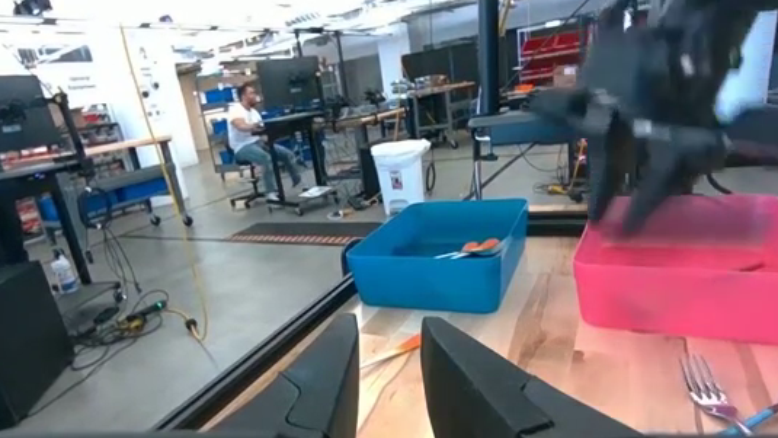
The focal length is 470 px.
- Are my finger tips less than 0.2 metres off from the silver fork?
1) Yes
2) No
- 2
